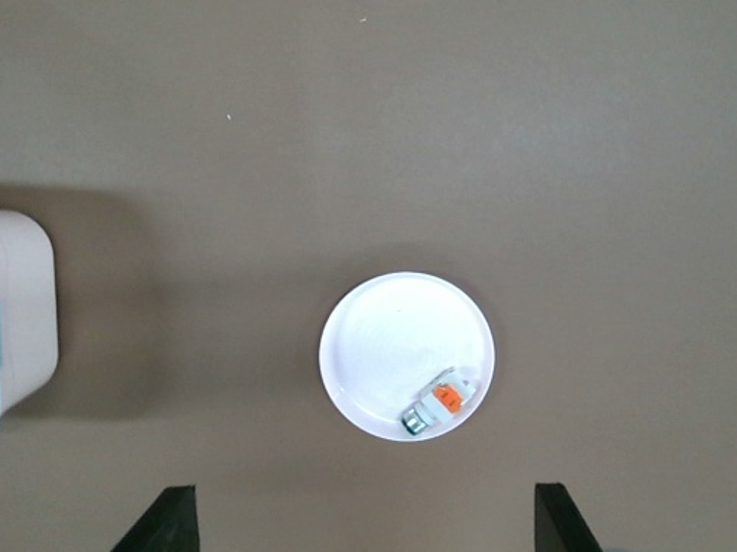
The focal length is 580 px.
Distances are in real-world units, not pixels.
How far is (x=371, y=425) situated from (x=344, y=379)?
58 millimetres

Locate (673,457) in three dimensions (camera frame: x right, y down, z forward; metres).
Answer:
(0.341, 0.203, 0.615)

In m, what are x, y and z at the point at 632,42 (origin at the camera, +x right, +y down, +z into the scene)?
(0.263, -0.233, 0.557)

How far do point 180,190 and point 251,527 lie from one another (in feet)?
1.27

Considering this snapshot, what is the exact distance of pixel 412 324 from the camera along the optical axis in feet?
2.01

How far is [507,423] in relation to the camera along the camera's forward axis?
2.047 feet

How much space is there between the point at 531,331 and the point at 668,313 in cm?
14.7

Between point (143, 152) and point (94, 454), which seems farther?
point (94, 454)

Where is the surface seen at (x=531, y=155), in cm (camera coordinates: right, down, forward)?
(16.7, -12.4, 58.1)

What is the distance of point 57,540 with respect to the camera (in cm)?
68.5

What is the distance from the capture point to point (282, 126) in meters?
0.60

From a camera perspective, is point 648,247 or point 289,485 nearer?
point 648,247

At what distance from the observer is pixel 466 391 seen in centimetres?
60.1

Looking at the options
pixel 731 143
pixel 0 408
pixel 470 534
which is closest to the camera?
pixel 0 408

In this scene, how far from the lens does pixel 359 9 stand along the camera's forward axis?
0.57 meters

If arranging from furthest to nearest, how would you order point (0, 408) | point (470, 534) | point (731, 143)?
point (470, 534) > point (731, 143) > point (0, 408)

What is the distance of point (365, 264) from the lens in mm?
611

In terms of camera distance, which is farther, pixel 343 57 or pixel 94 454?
pixel 94 454

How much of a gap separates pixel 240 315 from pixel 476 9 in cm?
39.8

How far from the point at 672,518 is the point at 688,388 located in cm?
15.6

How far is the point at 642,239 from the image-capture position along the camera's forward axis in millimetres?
584

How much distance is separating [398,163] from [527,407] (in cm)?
29.8

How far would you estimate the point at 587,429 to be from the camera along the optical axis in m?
0.62
